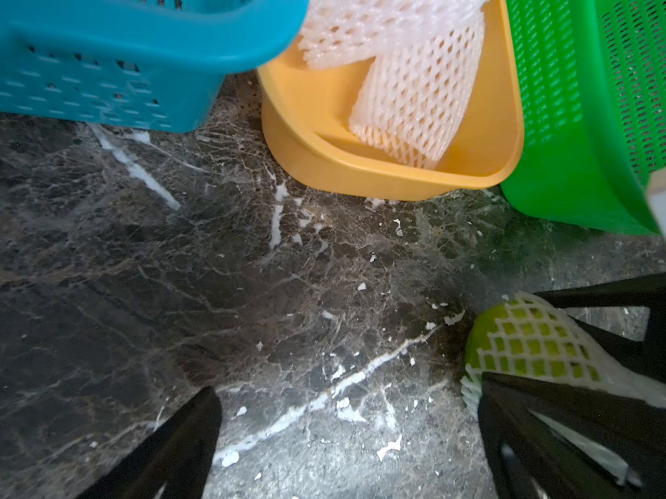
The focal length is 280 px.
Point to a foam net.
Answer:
[529,340]

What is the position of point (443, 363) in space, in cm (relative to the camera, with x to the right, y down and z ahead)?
(8.0, 7.6, 19.8)

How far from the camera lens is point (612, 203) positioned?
0.17 meters

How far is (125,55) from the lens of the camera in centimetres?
6.4

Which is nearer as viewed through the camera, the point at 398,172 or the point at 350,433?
the point at 398,172

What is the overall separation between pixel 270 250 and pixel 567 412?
0.16 m

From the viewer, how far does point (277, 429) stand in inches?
6.17

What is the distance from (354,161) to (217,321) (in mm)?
107

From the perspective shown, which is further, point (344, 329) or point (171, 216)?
point (344, 329)

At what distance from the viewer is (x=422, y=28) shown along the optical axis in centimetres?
14.3

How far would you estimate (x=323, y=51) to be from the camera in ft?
0.48

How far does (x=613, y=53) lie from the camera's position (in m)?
0.33

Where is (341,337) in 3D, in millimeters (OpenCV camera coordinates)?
(6, 51, 177)

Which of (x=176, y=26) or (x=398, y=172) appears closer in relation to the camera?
(x=176, y=26)

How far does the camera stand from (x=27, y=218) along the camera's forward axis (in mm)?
136

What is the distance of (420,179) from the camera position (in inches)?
5.30

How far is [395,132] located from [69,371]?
0.20 metres

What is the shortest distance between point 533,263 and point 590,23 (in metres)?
0.17
